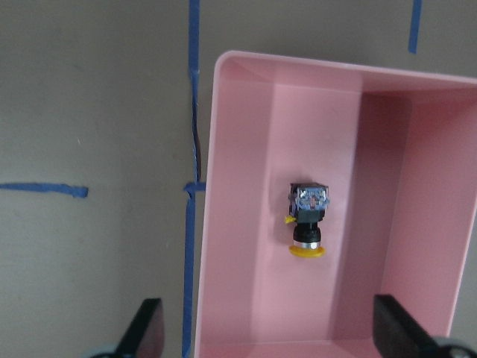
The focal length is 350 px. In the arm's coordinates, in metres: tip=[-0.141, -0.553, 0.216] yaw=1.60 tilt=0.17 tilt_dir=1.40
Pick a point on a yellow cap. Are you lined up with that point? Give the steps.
Yellow cap: pixel (299, 251)
Spot straight below the gripper: (219, 208)
Offset right in the picture ~ 0.079 m
Offset up in the picture ~ -0.044 m
Picture right, in the arm's axes = (cos(yaw), sin(yaw)) = (cos(1.60), sin(1.60)) = (-0.029, 1.000)
Picture up, in the arm's axes = (-sin(yaw), cos(yaw)) = (-1.000, -0.029)
Move = offset right * picture right + offset up * picture up = 0.079 * (-0.029, 1.000) + (-0.044) * (-1.000, -0.029) = (0.042, 0.080) m
Target = tip + move = (-0.141, -0.553) + (0.042, 0.080) = (-0.099, -0.473) m
Distance to move = sqrt(0.042**2 + 0.080**2) = 0.090 m
Lined up (within 0.02 m)? 0.090 >= 0.02, so no
